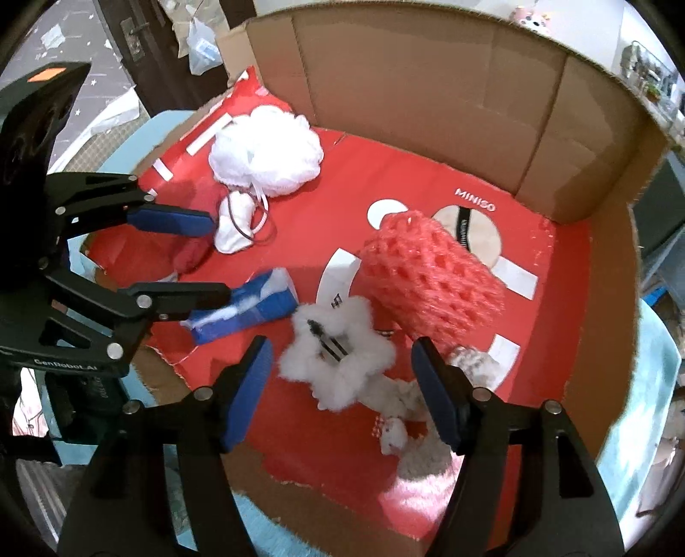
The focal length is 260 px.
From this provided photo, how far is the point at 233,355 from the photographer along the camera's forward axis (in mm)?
155

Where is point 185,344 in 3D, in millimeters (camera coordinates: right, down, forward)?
(-108, 49, 156)

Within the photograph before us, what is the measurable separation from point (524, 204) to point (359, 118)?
0.166m

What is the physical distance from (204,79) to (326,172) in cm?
139.1

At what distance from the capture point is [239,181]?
18.0 cm

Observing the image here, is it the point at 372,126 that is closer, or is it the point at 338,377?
the point at 338,377

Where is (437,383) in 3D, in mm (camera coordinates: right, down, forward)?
(34, 39, 82)

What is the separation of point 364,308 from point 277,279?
5.3 centimetres

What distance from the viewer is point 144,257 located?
0.192 m

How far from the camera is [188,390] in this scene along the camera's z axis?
132mm

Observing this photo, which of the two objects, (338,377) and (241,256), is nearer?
(338,377)

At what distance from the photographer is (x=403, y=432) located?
111mm

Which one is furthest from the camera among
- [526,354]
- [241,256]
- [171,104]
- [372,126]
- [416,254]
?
[171,104]

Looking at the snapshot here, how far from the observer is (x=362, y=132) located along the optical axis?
0.757 ft

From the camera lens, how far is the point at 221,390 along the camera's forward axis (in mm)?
75

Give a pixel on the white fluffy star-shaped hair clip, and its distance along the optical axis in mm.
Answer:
(338, 351), 139 mm

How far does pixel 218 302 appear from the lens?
128 millimetres

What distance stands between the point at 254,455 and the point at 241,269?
0.126m

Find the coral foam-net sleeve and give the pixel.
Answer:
[428,279]
